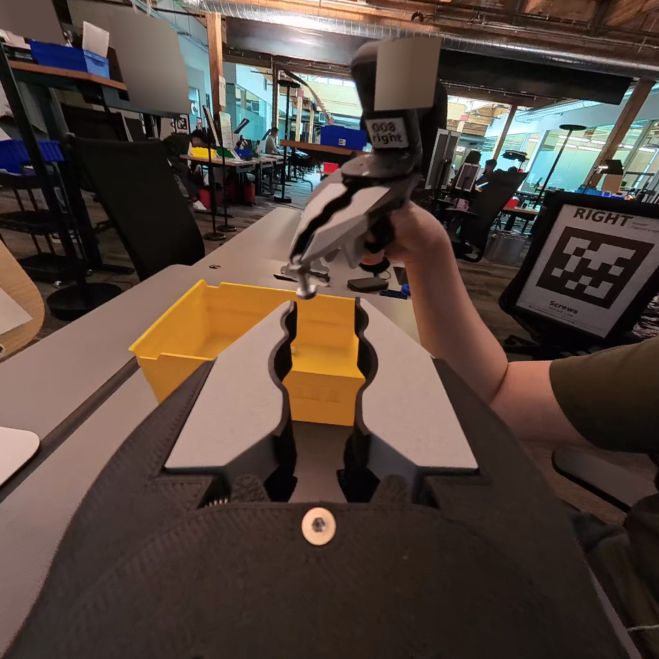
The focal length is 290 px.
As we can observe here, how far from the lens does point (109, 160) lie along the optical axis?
0.77 meters

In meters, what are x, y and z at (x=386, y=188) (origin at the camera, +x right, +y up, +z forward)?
(0.051, 0.124, 0.250)

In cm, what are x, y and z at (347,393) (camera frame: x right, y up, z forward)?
(2.3, -7.8, 34.9)

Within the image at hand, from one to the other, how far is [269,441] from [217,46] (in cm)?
708.2

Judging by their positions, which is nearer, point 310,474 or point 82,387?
point 310,474

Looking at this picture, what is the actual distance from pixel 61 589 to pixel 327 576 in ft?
0.14

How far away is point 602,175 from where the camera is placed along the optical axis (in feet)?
13.83

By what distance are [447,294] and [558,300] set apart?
0.57 metres

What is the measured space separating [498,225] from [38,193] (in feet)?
19.48

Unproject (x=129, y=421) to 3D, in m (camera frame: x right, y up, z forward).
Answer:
(-0.249, -0.115, 0.357)

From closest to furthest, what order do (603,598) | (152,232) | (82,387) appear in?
1. (603,598)
2. (82,387)
3. (152,232)

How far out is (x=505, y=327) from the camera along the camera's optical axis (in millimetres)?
2302

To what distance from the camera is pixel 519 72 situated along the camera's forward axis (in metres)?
4.92

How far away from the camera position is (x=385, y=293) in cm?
87.2

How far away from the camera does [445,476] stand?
0.204 feet

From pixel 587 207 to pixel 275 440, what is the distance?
0.84 meters

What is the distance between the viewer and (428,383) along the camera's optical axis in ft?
0.28

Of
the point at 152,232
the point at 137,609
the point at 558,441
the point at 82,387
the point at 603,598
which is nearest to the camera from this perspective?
the point at 137,609

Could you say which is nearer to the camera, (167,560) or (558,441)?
(167,560)

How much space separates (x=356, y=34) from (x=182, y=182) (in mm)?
3618

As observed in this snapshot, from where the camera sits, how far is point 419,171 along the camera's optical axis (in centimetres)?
26.5

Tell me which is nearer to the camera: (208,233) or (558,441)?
(558,441)

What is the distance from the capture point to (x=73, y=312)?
1636 mm
